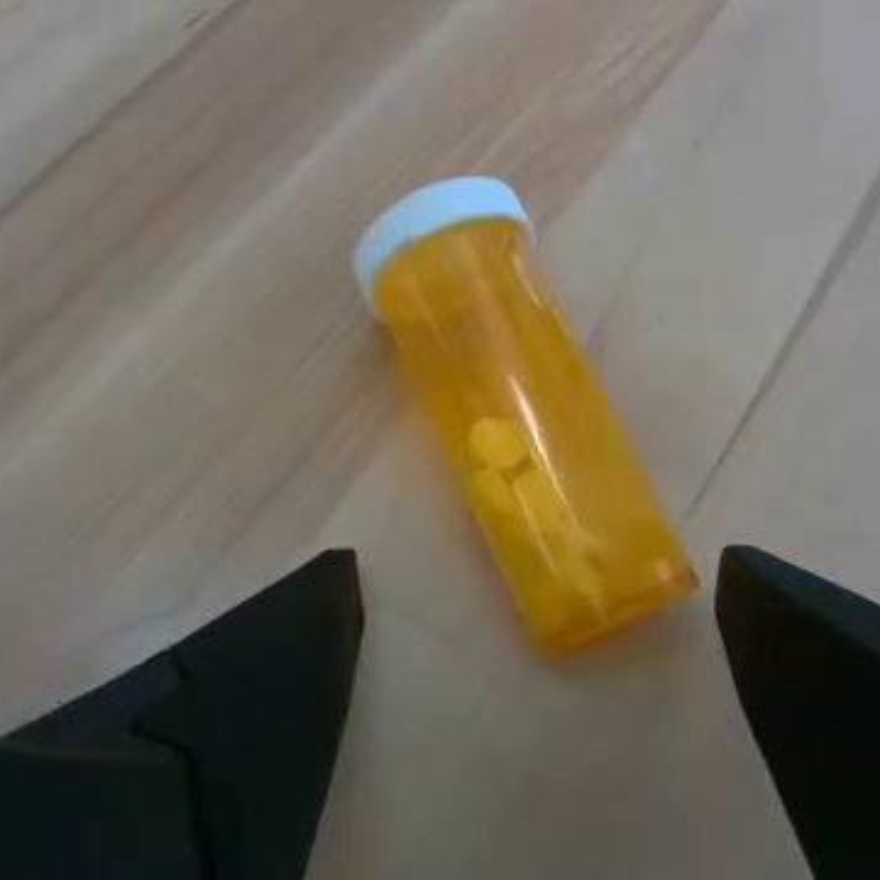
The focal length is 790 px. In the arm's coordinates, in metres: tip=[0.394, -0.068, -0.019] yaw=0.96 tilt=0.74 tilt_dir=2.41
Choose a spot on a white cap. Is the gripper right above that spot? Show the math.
White cap: pixel (460, 199)
Where the gripper would land: (533, 585)
Offset right in the image ≈ -0.012 m
Offset up in the image ≈ 0.048 m
Image right, in the arm's axes = (cos(yaw), sin(yaw)) = (cos(0.96), sin(0.96)) = (0.574, 0.819)
Image up, in the arm's axes = (-sin(yaw), cos(yaw)) = (-0.819, 0.574)
Move = offset right * image right + offset up * image up = -0.012 * (0.574, 0.819) + 0.048 * (-0.819, 0.574) = (-0.046, 0.018) m
Target = tip + move = (0.394, -0.068) + (-0.046, 0.018) = (0.348, -0.050) m
Length of the move = sqrt((-0.046)^2 + 0.018^2) = 0.049 m
Lined up (within 0.02 m)? 0.049 >= 0.02, so no
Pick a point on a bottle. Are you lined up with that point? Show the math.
Bottle: pixel (563, 499)
Where the gripper would land: (533, 585)
Offset right in the image ≈ 0.001 m
Offset up in the image ≈ 0.008 m
Image right, in the arm's axes = (cos(yaw), sin(yaw)) = (cos(0.96), sin(0.96)) = (0.574, 0.819)
Image up, in the arm's axes = (-sin(yaw), cos(yaw)) = (-0.819, 0.574)
Move = offset right * image right + offset up * image up = 0.001 * (0.574, 0.819) + 0.008 * (-0.819, 0.574) = (-0.006, 0.005) m
Target = tip + move = (0.394, -0.068) + (-0.006, 0.005) = (0.388, -0.063) m
Length of the move = sqrt((-0.006)^2 + 0.005^2) = 0.008 m
Lined up (within 0.02 m)? 0.008 < 0.02, so yes
